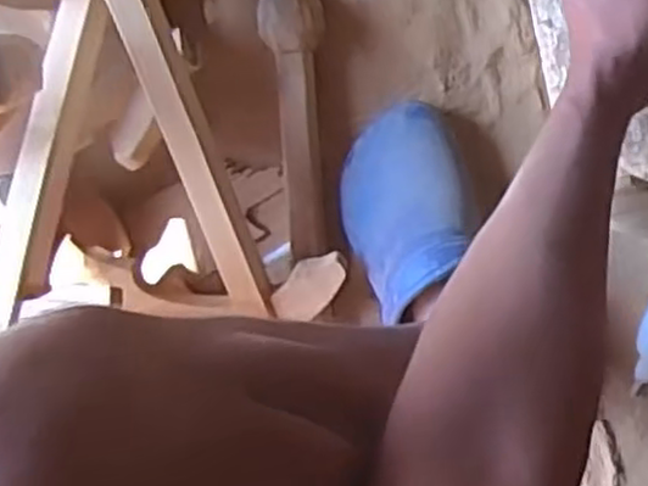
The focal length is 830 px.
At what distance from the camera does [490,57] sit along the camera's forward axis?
69.4cm

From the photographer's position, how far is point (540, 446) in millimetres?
326

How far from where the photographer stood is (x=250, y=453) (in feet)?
1.075

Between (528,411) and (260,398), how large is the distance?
104mm

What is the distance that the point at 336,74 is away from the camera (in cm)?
71.9

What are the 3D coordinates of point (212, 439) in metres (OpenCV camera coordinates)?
(-0.036, 0.067, 0.320)

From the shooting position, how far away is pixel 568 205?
396 millimetres

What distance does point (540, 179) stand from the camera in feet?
1.309

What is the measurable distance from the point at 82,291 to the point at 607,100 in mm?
390

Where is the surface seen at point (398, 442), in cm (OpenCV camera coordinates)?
(3.0, 7.3, 32.5)

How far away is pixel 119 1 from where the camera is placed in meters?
0.559

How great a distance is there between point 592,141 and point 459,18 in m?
0.319

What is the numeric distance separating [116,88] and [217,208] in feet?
0.454

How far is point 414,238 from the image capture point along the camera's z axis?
641 millimetres

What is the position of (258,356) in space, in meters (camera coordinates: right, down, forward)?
(-0.023, 0.043, 0.354)

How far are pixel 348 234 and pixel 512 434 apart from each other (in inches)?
15.02

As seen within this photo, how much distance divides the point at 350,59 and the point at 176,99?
0.595 feet

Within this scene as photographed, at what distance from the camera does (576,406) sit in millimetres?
351
